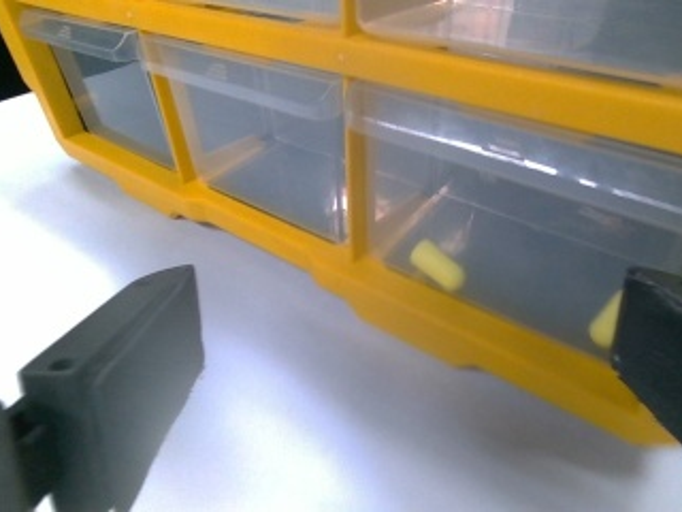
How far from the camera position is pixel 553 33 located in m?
0.115

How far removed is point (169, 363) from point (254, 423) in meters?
0.106

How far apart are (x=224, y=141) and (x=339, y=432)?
0.484 ft

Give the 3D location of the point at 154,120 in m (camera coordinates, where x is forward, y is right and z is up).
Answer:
(0.261, -0.103, 0.075)

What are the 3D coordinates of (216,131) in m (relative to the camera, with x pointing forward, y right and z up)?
(0.232, -0.061, 0.062)

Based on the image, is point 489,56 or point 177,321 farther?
point 489,56

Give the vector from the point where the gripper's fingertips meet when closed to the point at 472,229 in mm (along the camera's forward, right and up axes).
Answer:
(52, 33, 16)

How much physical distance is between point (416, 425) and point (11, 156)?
360mm

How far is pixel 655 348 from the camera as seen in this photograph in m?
0.081

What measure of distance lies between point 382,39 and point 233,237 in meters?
0.155

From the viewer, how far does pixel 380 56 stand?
0.463 feet

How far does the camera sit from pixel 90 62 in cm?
27.3

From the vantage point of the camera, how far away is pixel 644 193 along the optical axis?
0.111 m

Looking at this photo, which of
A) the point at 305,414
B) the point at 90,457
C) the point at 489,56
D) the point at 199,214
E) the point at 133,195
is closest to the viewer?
the point at 90,457

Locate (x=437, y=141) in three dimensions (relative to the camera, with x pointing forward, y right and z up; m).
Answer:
(0.142, 0.030, 0.035)

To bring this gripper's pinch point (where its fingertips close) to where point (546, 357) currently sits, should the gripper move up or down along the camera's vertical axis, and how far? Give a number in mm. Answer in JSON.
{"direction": "down", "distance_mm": 30}

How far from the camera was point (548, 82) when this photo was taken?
0.114 m

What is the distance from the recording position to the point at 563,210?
0.137m

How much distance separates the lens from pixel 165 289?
84mm

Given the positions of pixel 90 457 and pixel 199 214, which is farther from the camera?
pixel 199 214

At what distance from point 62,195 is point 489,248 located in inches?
11.06

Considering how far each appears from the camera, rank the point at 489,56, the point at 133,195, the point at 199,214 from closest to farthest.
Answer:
the point at 489,56 → the point at 199,214 → the point at 133,195

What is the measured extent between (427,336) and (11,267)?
225 millimetres

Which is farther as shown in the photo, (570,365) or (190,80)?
(190,80)

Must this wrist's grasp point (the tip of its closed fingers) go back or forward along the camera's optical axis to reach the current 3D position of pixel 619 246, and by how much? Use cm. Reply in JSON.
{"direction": "forward", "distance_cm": 2.0}

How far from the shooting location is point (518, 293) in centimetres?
16.5

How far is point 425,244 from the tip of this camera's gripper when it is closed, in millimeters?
73
